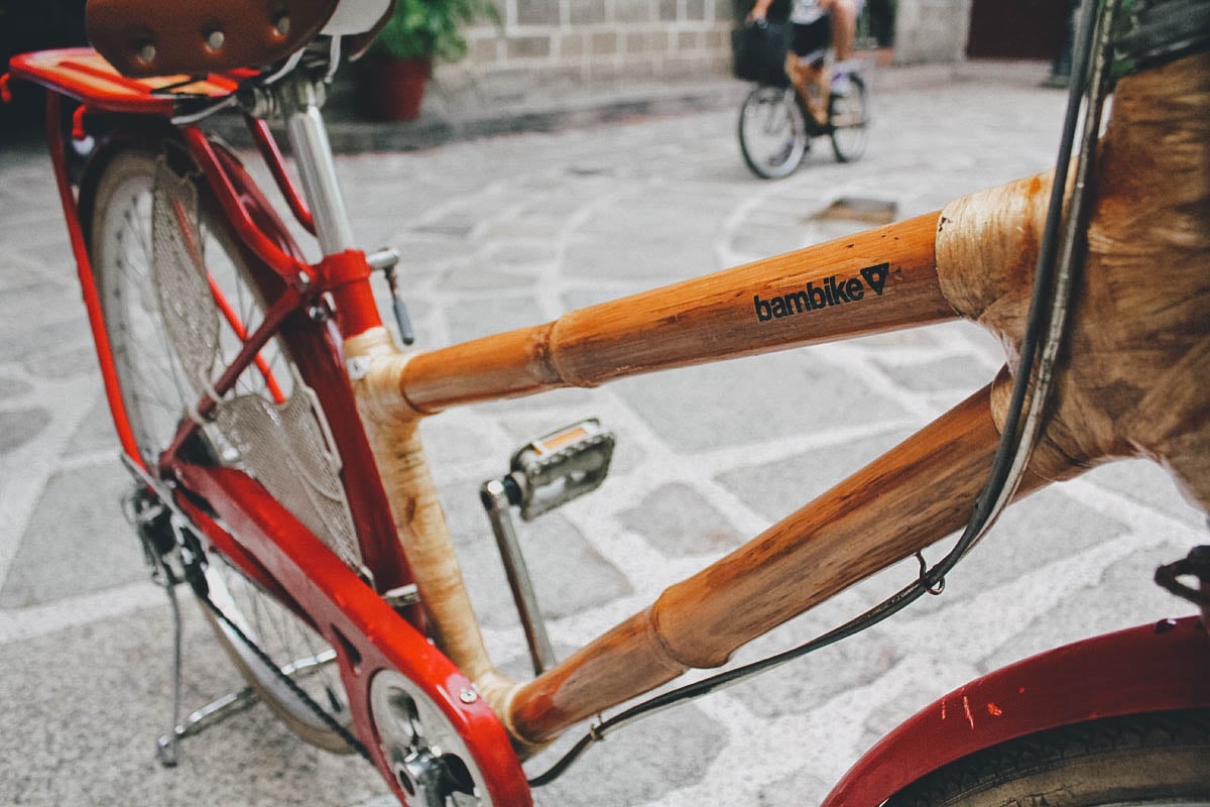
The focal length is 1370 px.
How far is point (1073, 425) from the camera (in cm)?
77.2
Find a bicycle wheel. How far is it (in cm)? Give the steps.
Position in the image: (177, 363)
Edge pixels: (129, 155), (323, 745)
Span in pixels = sqrt((323 - 129)^2 + (745 - 155)^2) = 621 px
Real span ≈ 62.0 cm
Depth = focal length * real span / span in pixels = 1370 * 62.0 / 621 = 136.8 cm
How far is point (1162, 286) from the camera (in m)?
0.72
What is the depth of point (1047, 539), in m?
1.69
